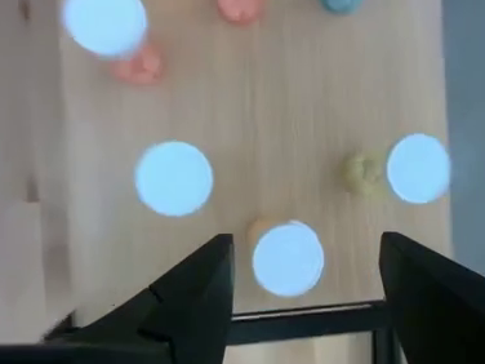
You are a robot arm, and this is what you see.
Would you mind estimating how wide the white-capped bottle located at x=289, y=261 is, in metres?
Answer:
The white-capped bottle located at x=289, y=261 has a width of 0.027 metres.
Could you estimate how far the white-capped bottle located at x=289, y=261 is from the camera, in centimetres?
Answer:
The depth of the white-capped bottle located at x=289, y=261 is 15.4 centimetres.
